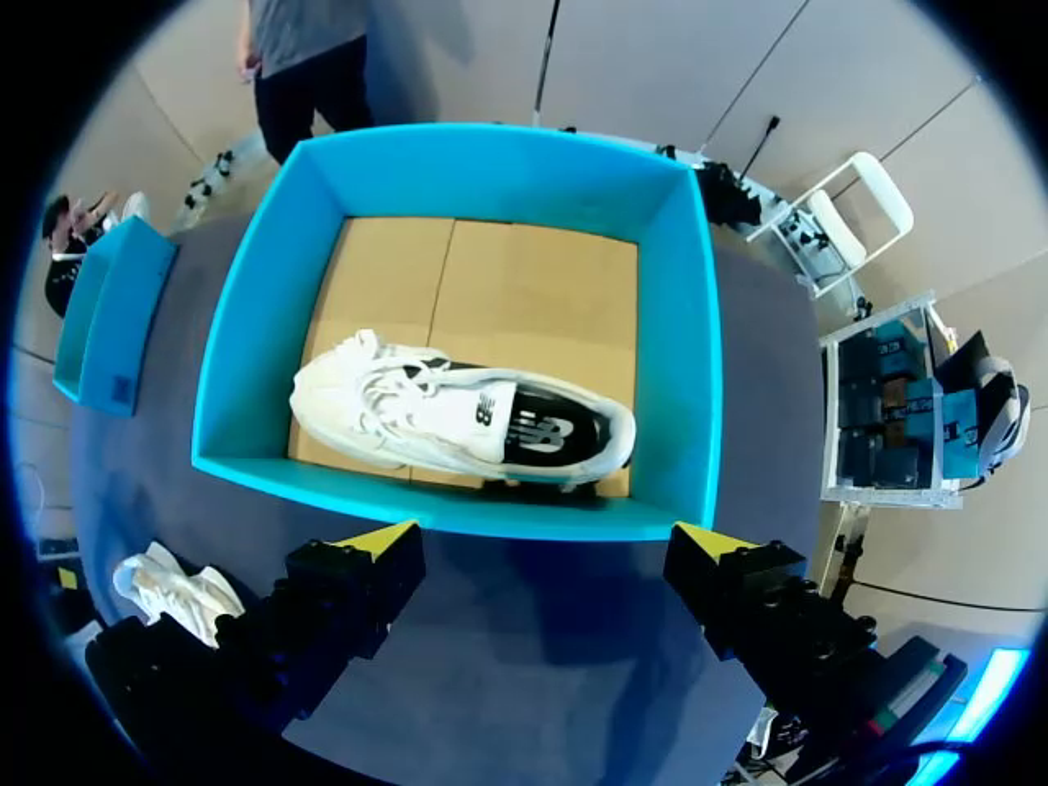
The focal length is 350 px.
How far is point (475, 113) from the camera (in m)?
1.068
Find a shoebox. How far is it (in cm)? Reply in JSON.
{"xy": [554, 187], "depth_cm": 28.7}
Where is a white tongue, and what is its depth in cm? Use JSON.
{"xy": [464, 416], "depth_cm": 21.7}
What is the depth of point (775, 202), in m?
1.460
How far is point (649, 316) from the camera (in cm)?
32.2
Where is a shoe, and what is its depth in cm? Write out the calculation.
Location: (390, 405)
Edges: (448, 470), (475, 367)
Apparent size = √((475 - 448)² + (470 - 367)²) = 106 px
True size ≈ 7.0 cm
Depth = focal length × true size / apparent size = 350 × 7.0 / 106 = 23.1 cm
